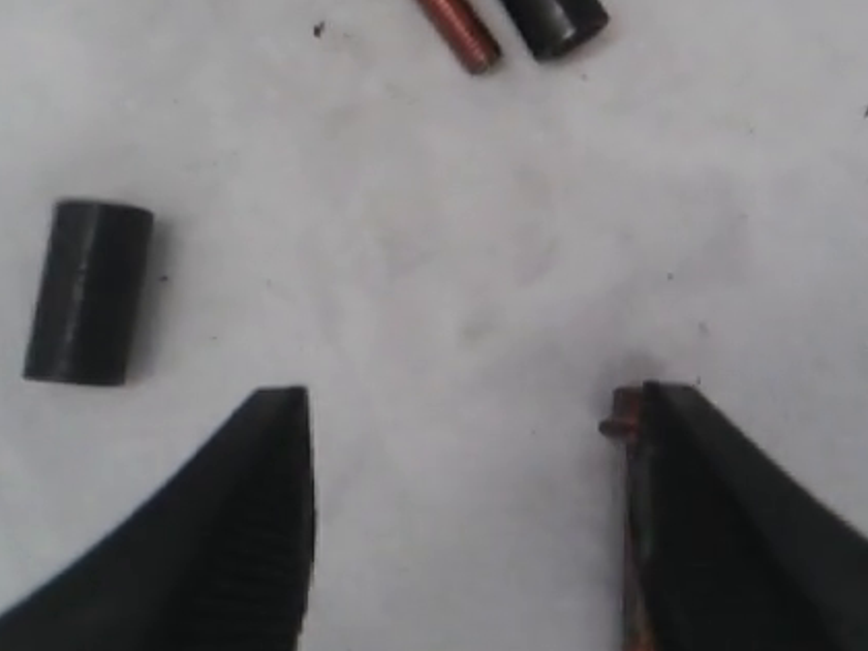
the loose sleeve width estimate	1.8 cm.
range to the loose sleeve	18.8 cm.
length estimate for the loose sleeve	3.3 cm.
